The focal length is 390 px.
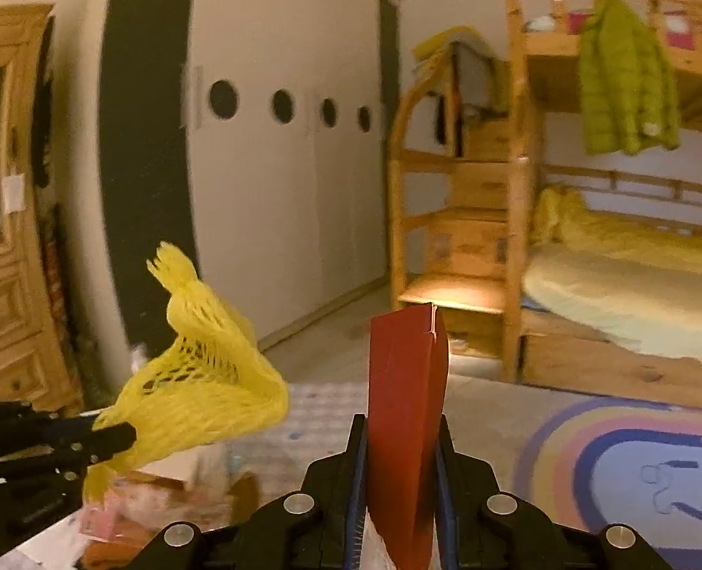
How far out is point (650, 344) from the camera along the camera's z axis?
97.6 cm

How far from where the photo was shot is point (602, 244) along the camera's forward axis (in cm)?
176.3

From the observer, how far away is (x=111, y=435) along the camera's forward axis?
189mm

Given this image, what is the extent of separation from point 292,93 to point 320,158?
0.388m

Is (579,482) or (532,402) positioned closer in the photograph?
(579,482)

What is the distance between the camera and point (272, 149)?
5.497 ft

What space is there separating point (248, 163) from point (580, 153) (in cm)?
201.8

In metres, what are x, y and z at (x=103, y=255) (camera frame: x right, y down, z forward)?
(-0.811, -0.121, 1.100)

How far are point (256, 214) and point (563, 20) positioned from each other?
1.468 m

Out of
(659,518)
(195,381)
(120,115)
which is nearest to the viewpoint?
(195,381)

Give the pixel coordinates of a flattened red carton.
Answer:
(407, 409)

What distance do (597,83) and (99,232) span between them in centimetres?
169.0

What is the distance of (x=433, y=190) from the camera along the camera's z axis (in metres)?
2.750

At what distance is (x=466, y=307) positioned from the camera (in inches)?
53.19

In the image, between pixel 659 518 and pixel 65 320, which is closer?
pixel 659 518

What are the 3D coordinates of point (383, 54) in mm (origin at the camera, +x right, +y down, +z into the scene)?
(175, -1599, 2371)

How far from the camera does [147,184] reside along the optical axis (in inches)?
46.37

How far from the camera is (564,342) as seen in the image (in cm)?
115.7
